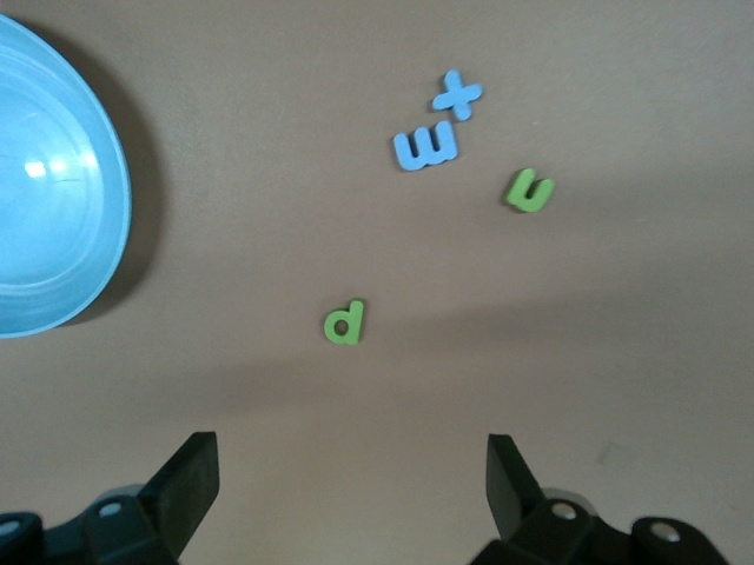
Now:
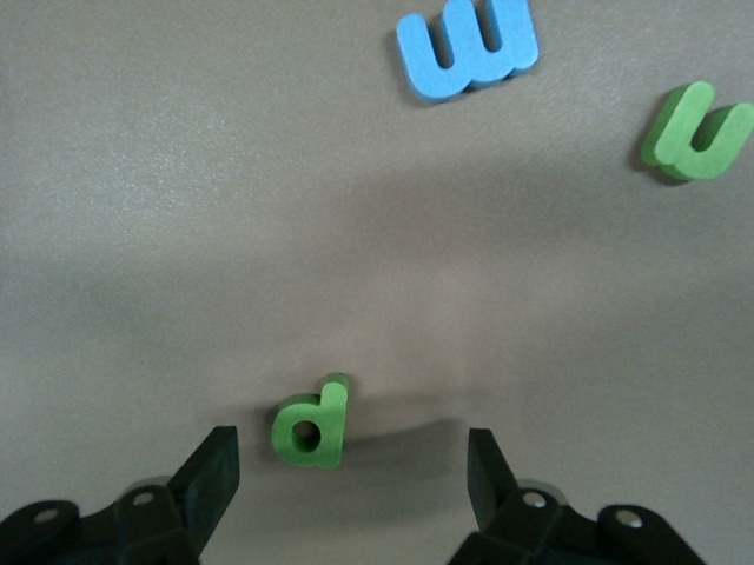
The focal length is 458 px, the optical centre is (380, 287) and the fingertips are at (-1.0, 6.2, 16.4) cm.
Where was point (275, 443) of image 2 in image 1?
[325, 330]
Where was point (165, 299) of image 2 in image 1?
[271, 258]
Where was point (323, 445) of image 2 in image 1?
[349, 332]
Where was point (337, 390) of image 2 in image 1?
[358, 304]
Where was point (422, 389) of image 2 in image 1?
[399, 308]
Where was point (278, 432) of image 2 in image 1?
[327, 325]
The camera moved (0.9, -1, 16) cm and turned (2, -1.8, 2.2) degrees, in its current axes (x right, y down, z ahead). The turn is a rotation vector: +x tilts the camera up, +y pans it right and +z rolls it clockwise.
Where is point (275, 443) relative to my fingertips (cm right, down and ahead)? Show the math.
Same point in image 1: (325, 330)
Lens distortion: small
Corrected for the turn = (325, 330) rotated by (-2, 1.8, -2.2) degrees = (341, 348)
Disparity in y = 348 - 443 = -95 px
Pixels from centre = 348 - 287 = 61 px
Depth = (focal length * move down - pixels from centre * move ahead) / disparity = (458 * (-1) - 61 * 16) / (-95) = (-458 - 976) / (-95) = -1434 / (-95) = 15.1 cm
Right of the camera = (x - centre x) * depth / focal length = (275 - 380) * 15.1 / 458 = -3.5 cm
Down from the camera = (y - centre y) * depth / focal length = (443 - 287) * 15.1 / 458 = 5.1 cm
From the fingertips = (right, down, depth) - fingertips = (-3.5, 5.1, 15.1) - (-1.0, 6.2, 16.4) = (-2.5, -1.1, -1.3) cm
If I closed now, would that point be between the fingertips? maybe
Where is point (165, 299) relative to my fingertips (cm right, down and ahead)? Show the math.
Same point in image 1: (271, 258)
Lens distortion: small
Corrected for the turn = (271, 258) rotated by (-2, 1.8, -2.2) degrees = (286, 278)
Disparity in x = 286 - 165 = 121 px
Pixels from centre = 286 - 380 = -94 px
Depth = (focal length * move right - pixels from centre * move ahead) / disparity = (458 * 0.9 - (-94) * 16) / 121 = (412.2 - (-1504)) / 121 = 1916.2 / 121 = 15.8 cm
Right of the camera = (x - centre x) * depth / focal length = (165 - 380) * 15.8 / 458 = -7.4 cm
Down from the camera = (y - centre y) * depth / focal length = (299 - 287) * 15.8 / 458 = 0.4 cm
From the fingertips = (right, down, depth) - fingertips = (-7.4, 0.4, 15.8) - (-1.0, 6.2, 16.4) = (-6.4, -5.8, -0.6) cm
If I closed now, would that point be between the fingertips? no
